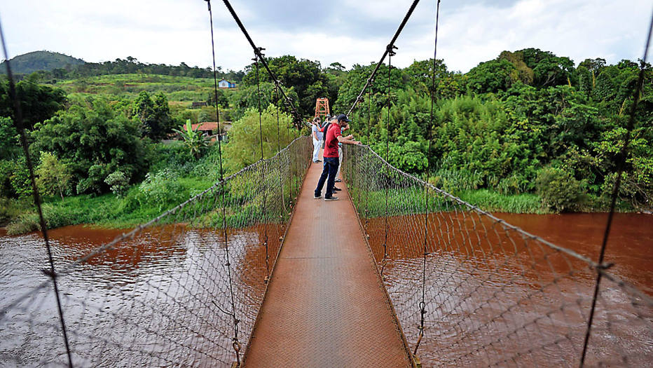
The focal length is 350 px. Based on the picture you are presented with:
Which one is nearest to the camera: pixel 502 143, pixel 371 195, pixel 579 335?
pixel 371 195

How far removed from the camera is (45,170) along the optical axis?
12.4 m

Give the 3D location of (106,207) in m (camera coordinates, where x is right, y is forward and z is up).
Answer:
(-7.90, 12.52, -0.83)

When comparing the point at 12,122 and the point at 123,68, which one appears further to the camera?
the point at 123,68

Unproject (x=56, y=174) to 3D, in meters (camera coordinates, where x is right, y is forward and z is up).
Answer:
(-9.68, 12.47, 0.35)

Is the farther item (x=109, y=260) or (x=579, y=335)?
(x=109, y=260)

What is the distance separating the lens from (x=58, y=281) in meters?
8.12

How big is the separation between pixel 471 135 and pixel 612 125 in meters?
4.09

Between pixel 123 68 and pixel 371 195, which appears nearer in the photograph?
pixel 371 195

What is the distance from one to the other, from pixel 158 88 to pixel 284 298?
39197 mm

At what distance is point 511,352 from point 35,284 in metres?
9.97

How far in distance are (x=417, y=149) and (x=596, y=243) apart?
5.25 metres

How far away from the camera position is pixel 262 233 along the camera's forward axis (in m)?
2.91

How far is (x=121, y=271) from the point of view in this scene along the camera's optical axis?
843 cm

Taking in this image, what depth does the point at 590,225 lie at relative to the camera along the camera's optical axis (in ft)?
31.6

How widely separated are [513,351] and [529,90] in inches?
385

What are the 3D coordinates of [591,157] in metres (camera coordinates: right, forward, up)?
(7.95, 10.44, 0.80)

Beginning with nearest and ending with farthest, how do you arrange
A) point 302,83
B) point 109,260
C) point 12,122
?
point 109,260, point 12,122, point 302,83

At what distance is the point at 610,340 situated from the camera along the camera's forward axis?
549cm

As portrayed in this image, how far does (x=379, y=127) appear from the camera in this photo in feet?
40.8

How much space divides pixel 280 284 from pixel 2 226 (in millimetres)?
14312

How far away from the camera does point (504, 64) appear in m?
13.4

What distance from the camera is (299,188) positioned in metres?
5.16
